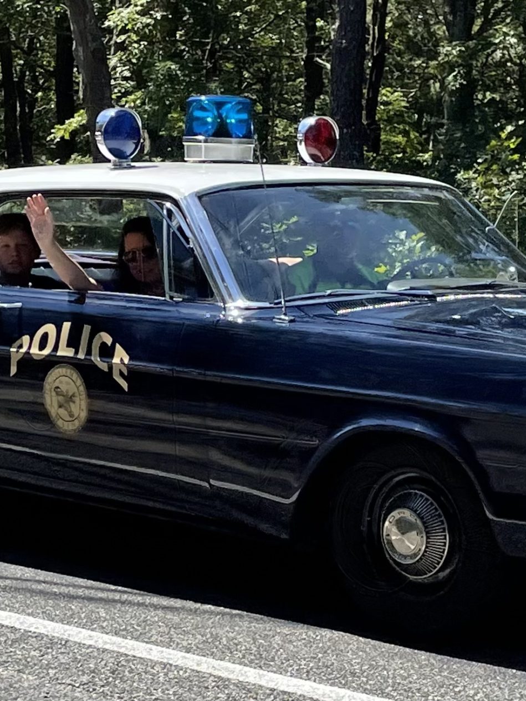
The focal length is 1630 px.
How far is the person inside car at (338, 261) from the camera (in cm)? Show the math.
Edge pixels: (288, 272), (372, 272)
True size ~ 30.2 cm
Size in pixels = 372 - 288 = 84 px
Depth = focal length * true size / size in pixels = 1630 * 30.2 / 84 = 586.0 cm
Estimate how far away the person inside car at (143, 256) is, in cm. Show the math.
Edge pixels: (143, 216), (141, 294)
True size ~ 30.1 cm
Size in pixels = sqrt((143 - 141)**2 + (294 - 216)**2) = 78 px
Depth = focal length * true size / size in pixels = 1630 * 30.1 / 78 = 629.0 cm
